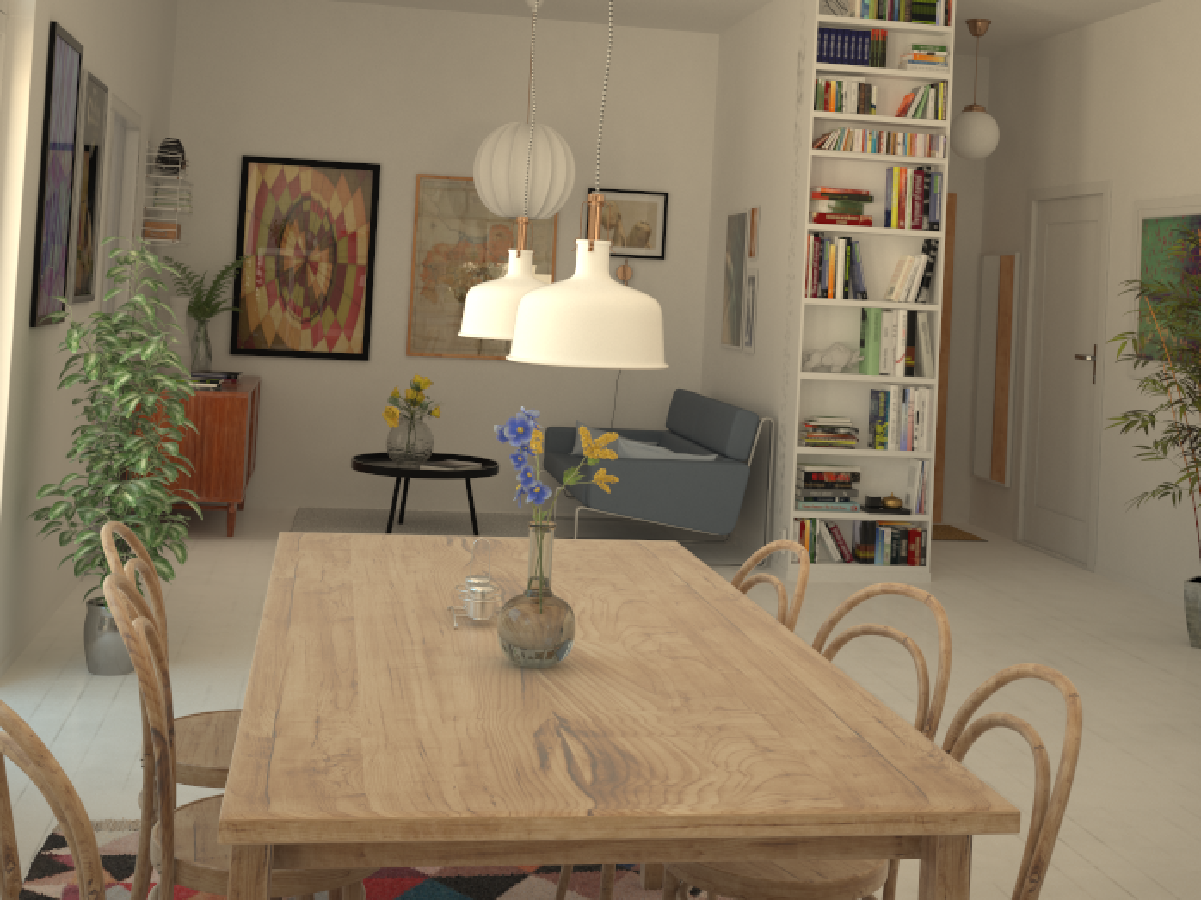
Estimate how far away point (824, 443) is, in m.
7.374
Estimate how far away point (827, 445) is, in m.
7.380
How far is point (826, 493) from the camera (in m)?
7.370
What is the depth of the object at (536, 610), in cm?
231.2
